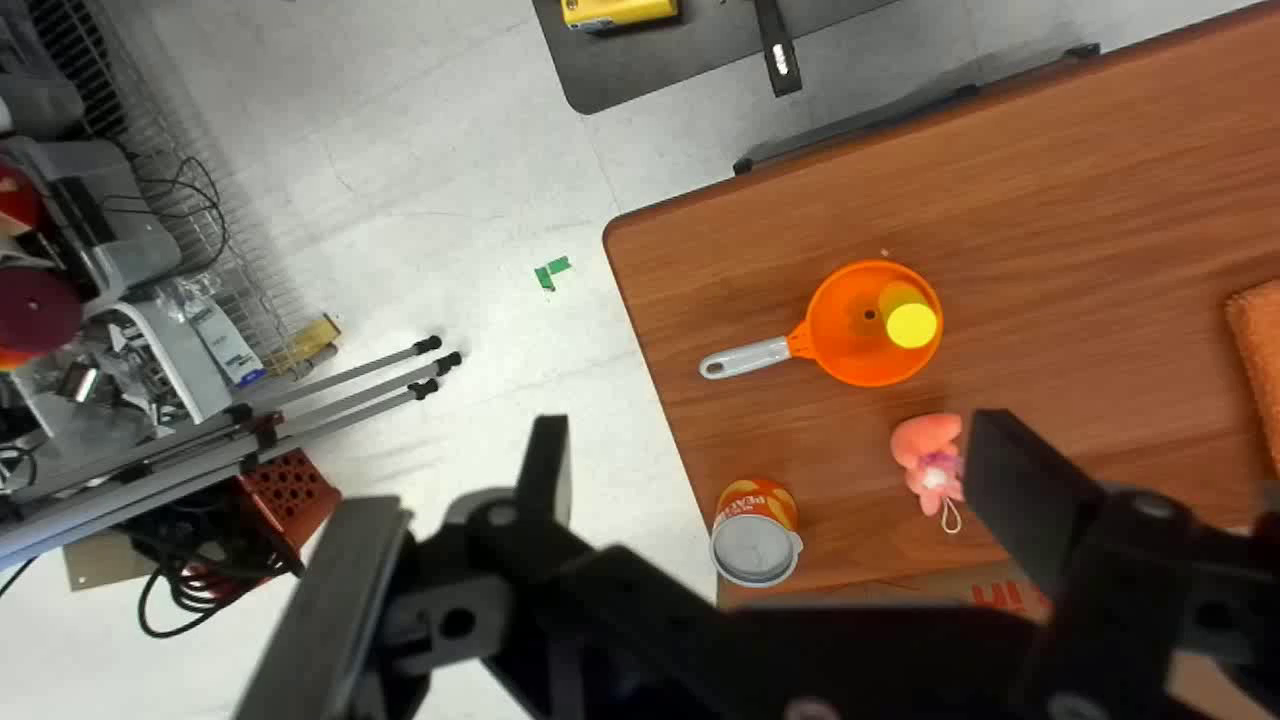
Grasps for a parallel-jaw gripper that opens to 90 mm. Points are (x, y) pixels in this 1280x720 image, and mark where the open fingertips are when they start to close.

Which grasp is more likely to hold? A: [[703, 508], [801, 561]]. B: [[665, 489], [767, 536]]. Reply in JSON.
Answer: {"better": "A", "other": "finger_hits_object"}

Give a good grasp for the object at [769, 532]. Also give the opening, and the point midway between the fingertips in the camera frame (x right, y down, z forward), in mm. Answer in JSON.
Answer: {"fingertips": [[702, 519], [813, 536]], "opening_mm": 90, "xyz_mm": [93, 134, 594]}

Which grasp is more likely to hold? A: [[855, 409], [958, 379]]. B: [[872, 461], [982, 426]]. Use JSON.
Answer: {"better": "B", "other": "misses"}

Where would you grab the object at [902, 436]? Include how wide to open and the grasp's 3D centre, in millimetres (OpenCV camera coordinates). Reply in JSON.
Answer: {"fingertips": [[886, 464], [962, 466]], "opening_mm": 55, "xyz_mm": [217, 80, 566]}

